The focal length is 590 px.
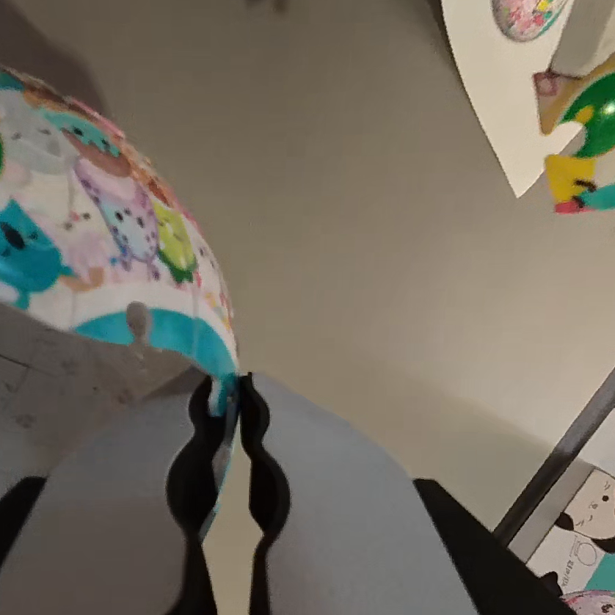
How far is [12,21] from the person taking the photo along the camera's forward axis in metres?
0.179

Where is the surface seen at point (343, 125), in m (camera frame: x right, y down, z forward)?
(0.010, -0.063, 0.242)

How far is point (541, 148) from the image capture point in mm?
295

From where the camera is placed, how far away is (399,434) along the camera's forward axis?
29.7 centimetres

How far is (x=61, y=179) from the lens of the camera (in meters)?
0.092

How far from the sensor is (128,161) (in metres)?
0.111

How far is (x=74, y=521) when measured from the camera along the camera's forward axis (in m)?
0.077

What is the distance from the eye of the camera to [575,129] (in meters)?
0.298

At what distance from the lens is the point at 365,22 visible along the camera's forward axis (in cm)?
23.7

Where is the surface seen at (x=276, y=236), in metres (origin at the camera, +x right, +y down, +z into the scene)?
(-0.014, -0.024, 0.237)

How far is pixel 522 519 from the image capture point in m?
0.370

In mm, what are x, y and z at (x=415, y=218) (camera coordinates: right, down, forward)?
(43, -33, 270)
